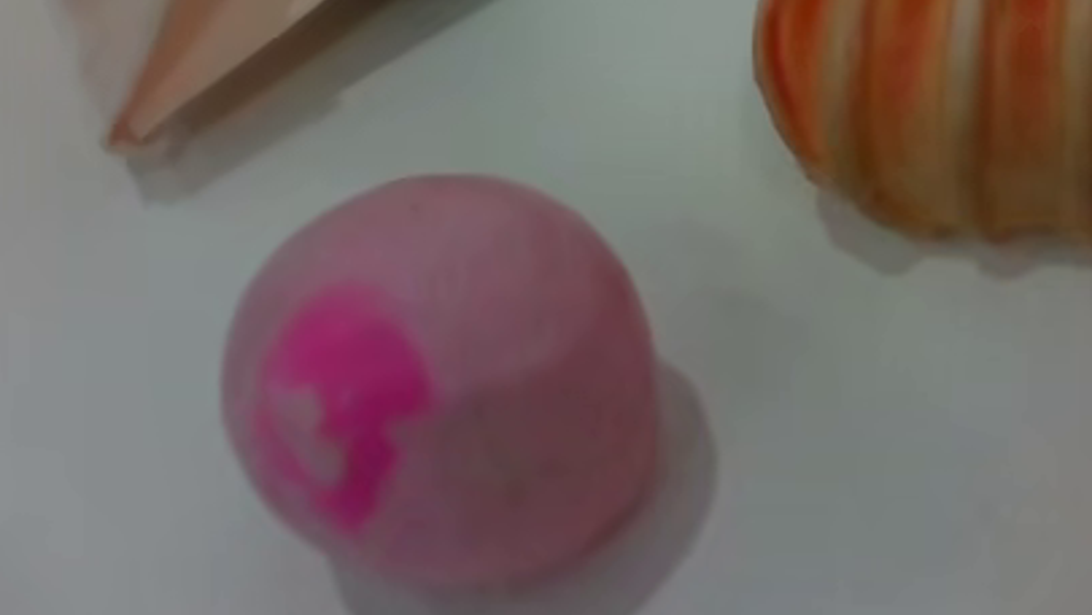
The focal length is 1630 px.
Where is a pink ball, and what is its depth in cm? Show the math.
Location: (446, 368)
Edge pixels: (223, 394), (654, 370)
Span in the image = sqrt((654 - 223)^2 + (394 - 370)^2) = 432 px
Physical span ≈ 6.1 cm
Depth = focal length * physical span / span in the image = 1630 * 6.1 / 432 = 23.0 cm
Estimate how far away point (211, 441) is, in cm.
28.8
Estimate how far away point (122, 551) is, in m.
0.277
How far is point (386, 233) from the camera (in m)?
0.229
